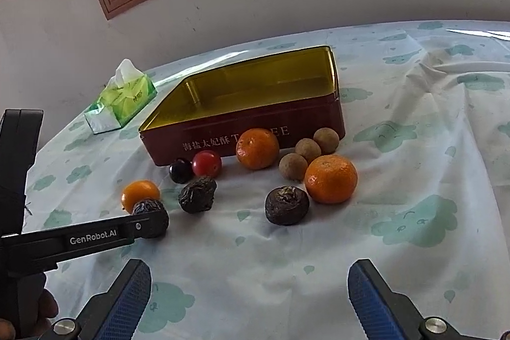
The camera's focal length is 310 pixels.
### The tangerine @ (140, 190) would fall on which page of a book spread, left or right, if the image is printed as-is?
left

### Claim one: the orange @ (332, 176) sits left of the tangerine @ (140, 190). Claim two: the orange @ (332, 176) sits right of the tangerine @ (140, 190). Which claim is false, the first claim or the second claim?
the first claim

